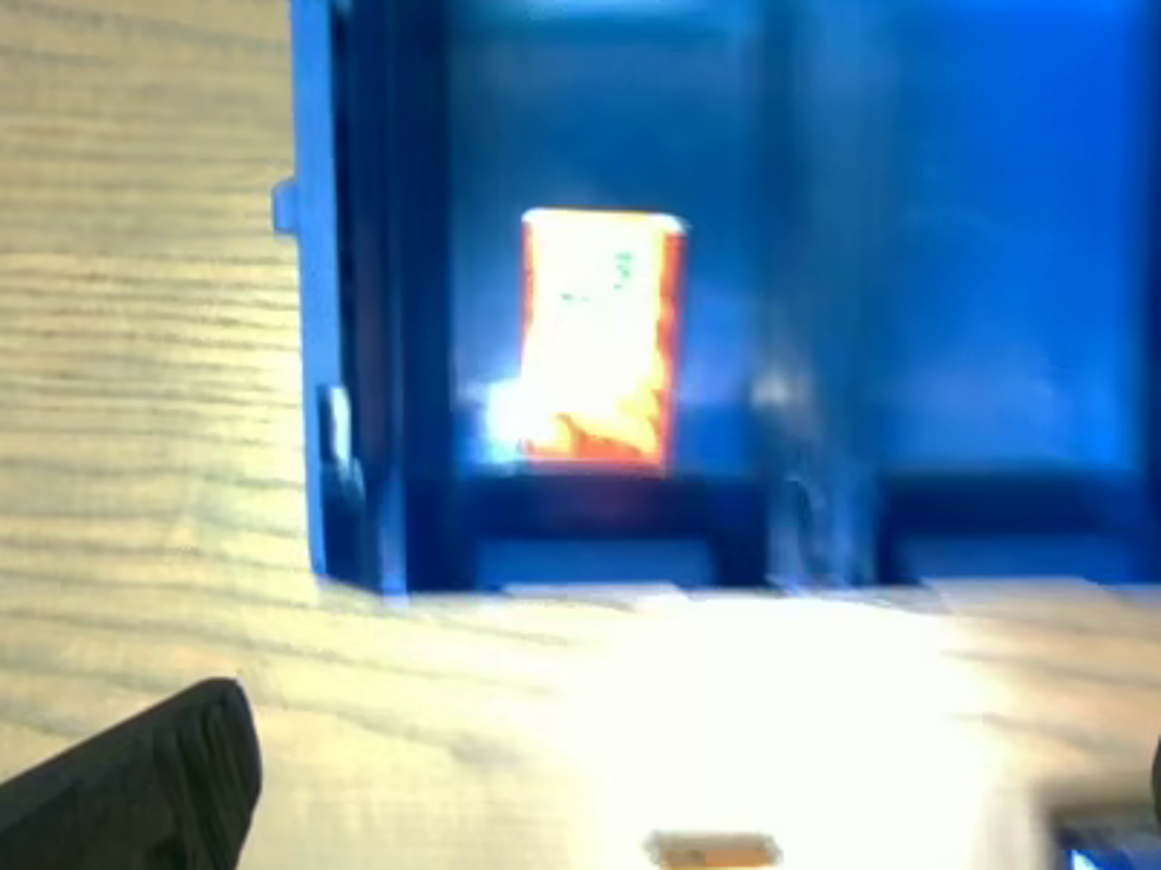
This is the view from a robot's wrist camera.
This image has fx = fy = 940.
the orange candy breadth = 3.5cm
the orange candy max extent = 5.8cm
the orange candy depth = 20.5cm
